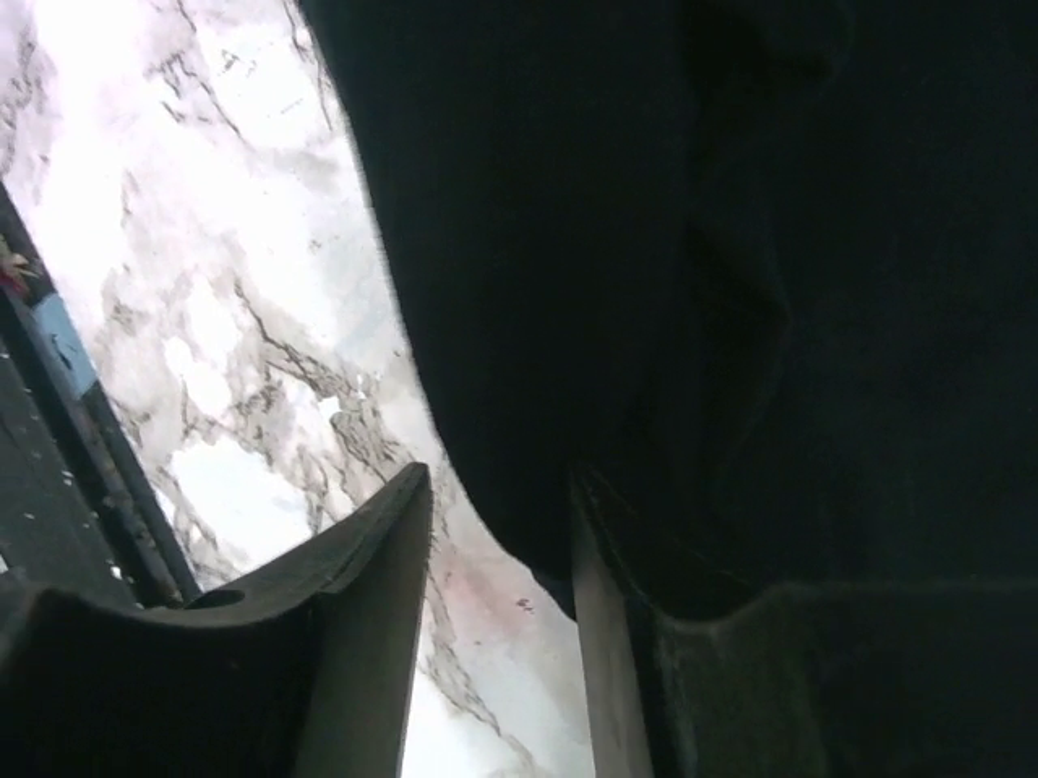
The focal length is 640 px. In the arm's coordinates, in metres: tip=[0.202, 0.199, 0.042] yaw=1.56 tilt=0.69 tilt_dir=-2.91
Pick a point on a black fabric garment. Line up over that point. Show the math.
Black fabric garment: pixel (711, 247)
Going straight down, the gripper lands at: (497, 476)
Gap right in the image ≈ 0.047 m
Gap up in the image ≈ 0.052 m
Image right, in the arm's axes = (cos(yaw), sin(yaw)) = (cos(1.56), sin(1.56)) = (0.011, 1.000)
Image up, in the arm's axes = (-sin(yaw), cos(yaw)) = (-1.000, 0.011)
Move = gap right × image right + gap up × image up = 0.047 × (0.011, 1.000) + 0.052 × (-1.000, 0.011) = (-0.051, 0.048) m
New position = tip + move = (0.202, 0.199) + (-0.051, 0.048) = (0.151, 0.247) m
Distance to move = √((-0.051)² + 0.048²) = 0.070 m
Lined up already (within 0.02 m)? 0.070 ≥ 0.02, so no
